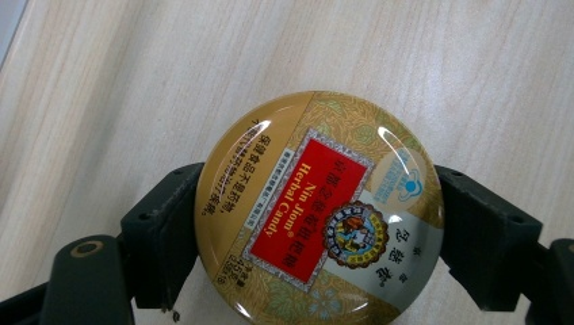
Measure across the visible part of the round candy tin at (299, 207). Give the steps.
Physical span ≈ 6.6 cm
Edges: (195, 207), (442, 207)
Span in pixels = 442 - 195 = 247 px
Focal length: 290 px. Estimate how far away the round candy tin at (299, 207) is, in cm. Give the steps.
Depth = focal length × physical span / span in pixels = 290 × 6.6 / 247 = 7.7 cm
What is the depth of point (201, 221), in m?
0.078
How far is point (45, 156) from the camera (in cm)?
10.6
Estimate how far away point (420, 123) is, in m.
0.108
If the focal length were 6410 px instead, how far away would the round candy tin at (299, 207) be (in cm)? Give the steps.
Depth = focal length × physical span / span in pixels = 6410 × 6.6 / 247 = 171.3 cm
